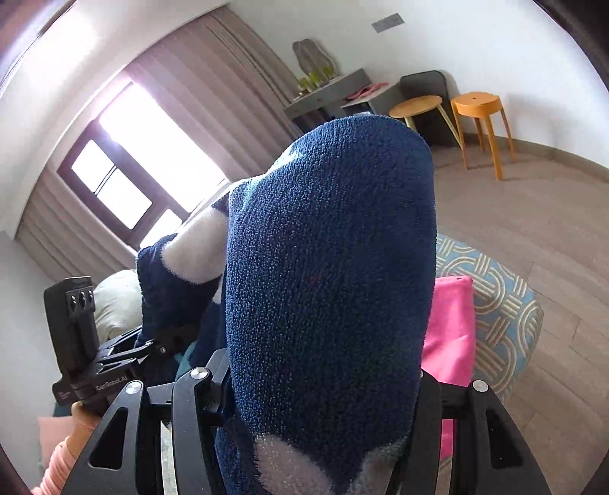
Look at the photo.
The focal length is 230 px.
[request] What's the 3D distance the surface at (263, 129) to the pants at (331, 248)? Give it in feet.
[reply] The distance from the surface at (263, 129) to the pants at (331, 248) is 7.9 ft.
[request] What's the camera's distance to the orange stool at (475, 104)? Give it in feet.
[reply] From the viewpoint of this photo, the orange stool at (475, 104) is 2.2 ft away.
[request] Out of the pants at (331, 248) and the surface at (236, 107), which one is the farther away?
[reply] Of the pants at (331, 248) and the surface at (236, 107), the one sitting further away is the surface at (236, 107).
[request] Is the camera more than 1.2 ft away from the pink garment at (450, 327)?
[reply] No.
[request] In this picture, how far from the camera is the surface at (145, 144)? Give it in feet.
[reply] The camera is separated from the surface at (145, 144) by 5.6 ft.
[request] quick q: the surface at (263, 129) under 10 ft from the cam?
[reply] Yes.
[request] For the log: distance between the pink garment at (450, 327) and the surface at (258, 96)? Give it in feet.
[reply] The vector from the pink garment at (450, 327) to the surface at (258, 96) has a length of 8.1 ft.
